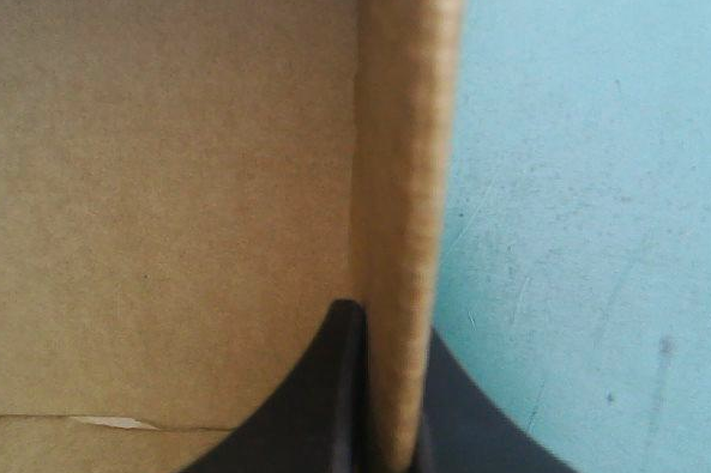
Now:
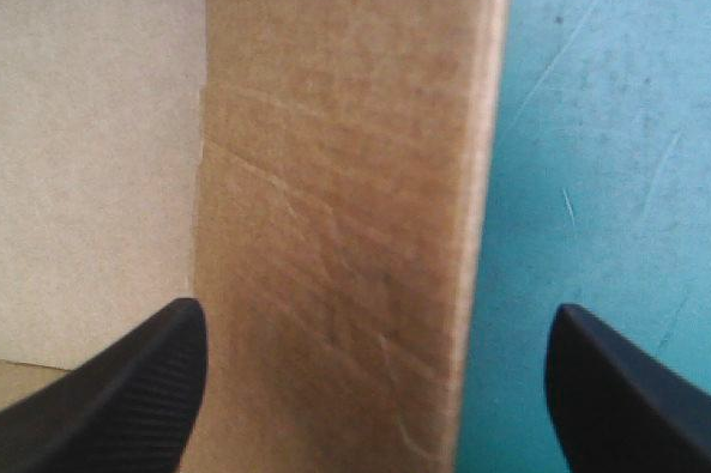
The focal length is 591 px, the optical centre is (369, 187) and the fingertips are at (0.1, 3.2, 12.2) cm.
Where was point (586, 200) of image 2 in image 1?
[481, 315]
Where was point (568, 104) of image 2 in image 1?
[468, 259]
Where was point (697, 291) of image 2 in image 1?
[550, 376]
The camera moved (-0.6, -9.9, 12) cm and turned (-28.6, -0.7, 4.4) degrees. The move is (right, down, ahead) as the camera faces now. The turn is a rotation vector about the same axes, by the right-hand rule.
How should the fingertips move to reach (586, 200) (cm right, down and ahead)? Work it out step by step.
Match in image 1: (481, 315)
Lens distortion: small
Corrected for the turn = (481, 315) rotated by (28.6, 0.7, -4.4) degrees = (489, 4)
Disparity in y = 4 − 200 = -196 px
Pixels from centre = 4 − 187 = -183 px
Depth = (focal length × move down − pixels from centre × move ahead) / disparity = (591 × (-9.9) − (-183) × 12) / (-196) = (-5850.9 − (-2196)) / (-196) = -3654.9 / (-196) = 18.6 cm
Right of the camera = (x − centre x) × depth / focal length = (586 − 369) × 18.6 / 591 = 6.8 cm
Down from the camera = (y − centre y) × depth / focal length = (200 − 187) × 18.6 / 591 = 0.4 cm
From the fingertips = (right, down, depth) − fingertips = (6.8, 0.4, 18.6) − (0.1, 3.2, 12.2) = (6.7, -2.8, 6.4) cm
Between the fingers? no
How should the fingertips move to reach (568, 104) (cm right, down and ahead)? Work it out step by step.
Match in image 1: (468, 259)
Lens distortion: small
Corrected for the turn = (468, 259) rotated by (28.6, 0.7, -4.4) degrees = (476, -57)
Disparity in y = -57 − 104 = -161 px
Pixels from centre = -57 − 187 = -244 px
Depth = (focal length × move down − pixels from centre × move ahead) / disparity = (591 × (-9.9) − (-244) × 12) / (-161) = (-5850.9 − (-2928)) / (-161) = -2922.9 / (-161) = 18.2 cm
Right of the camera = (x − centre x) × depth / focal length = (568 − 369) × 18.2 / 591 = 6.1 cm
Down from the camera = (y − centre y) × depth / focal length = (104 − 187) × 18.2 / 591 = -2.6 cm
From the fingertips = (right, down, depth) − fingertips = (6.1, -2.6, 18.2) − (0.1, 3.2, 12.2) = (6.0, -5.8, 6.0) cm
Between the fingers? no
